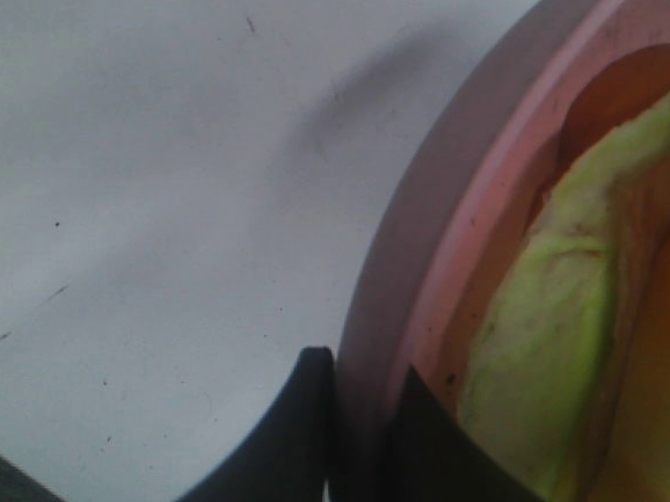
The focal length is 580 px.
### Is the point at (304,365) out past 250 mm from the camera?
No

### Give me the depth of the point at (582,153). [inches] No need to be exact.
5 in

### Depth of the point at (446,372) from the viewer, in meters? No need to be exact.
0.12 m

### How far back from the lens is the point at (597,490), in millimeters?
128 mm

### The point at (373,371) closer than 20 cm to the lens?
Yes

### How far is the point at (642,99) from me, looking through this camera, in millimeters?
113 mm

